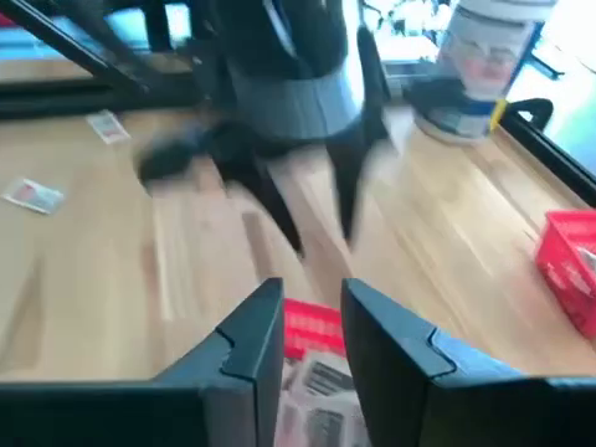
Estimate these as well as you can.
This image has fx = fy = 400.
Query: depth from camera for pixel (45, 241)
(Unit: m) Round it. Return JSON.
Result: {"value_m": 0.38}
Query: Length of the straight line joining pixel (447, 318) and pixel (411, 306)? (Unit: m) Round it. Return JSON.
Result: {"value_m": 0.03}
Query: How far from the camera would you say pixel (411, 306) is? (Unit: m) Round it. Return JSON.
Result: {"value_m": 0.37}
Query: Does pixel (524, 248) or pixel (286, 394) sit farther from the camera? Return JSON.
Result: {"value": "pixel (524, 248)"}
